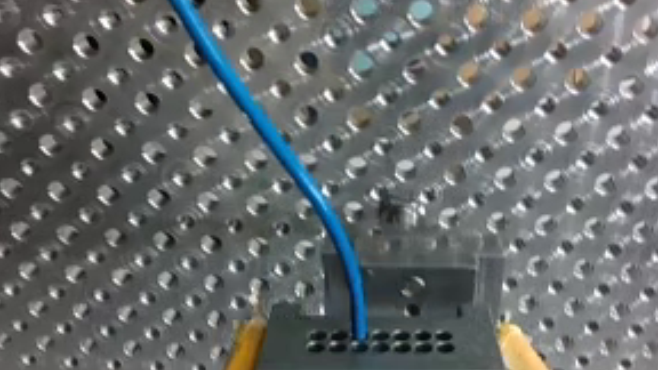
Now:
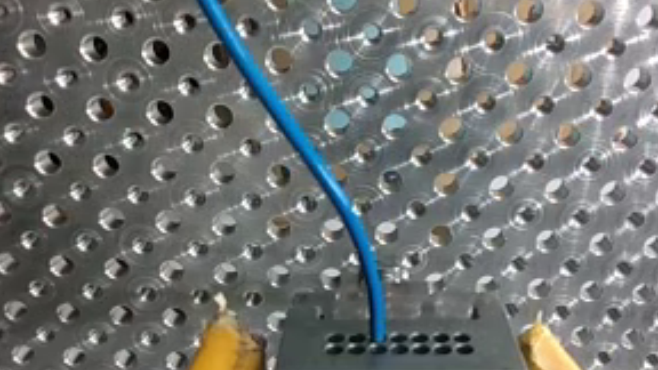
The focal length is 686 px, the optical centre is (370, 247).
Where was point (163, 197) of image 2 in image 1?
[199, 134]
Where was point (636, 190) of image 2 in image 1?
[641, 134]
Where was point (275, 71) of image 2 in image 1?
[305, 16]
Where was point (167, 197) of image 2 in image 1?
[204, 134]
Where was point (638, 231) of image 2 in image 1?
[641, 173]
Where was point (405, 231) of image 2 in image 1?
[422, 169]
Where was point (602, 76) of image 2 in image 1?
[613, 26]
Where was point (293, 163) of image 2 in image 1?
[320, 105]
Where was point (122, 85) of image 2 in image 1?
[163, 29]
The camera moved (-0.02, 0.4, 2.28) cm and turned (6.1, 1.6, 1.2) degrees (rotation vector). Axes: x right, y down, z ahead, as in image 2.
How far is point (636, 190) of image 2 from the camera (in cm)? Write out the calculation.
Match in image 1: (641, 134)
Lens distortion: small
Corrected for the turn = (641, 134) rotated by (-6.1, -1.6, -1.2) degrees = (614, 203)
Shift in x = 614 - 636 = -22 px
Pixels from centre = 614 - 370 = 244 px
Depth = (focal length * move right - pixels from centre * move ahead) / shift = (686 * (-0.02) - 244 * 2.28) / (-22) = (-13.72 - 556.32) / (-22) = -570.04 / (-22) = 25.9 cm
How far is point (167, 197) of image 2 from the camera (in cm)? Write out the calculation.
Match in image 1: (204, 134)
Lens distortion: small
Corrected for the turn = (204, 134) rotated by (-6.1, -1.6, -1.2) degrees = (184, 211)
Shift in x = 184 - 167 = 17 px
Pixels from centre = 184 - 370 = -186 px
Depth = (focal length * move right - pixels from centre * move ahead) / shift = (686 * (-0.02) - (-186) * 2.28) / 17 = (-13.72 - (-424.08)) / 17 = 410.36 / 17 = 24.1 cm
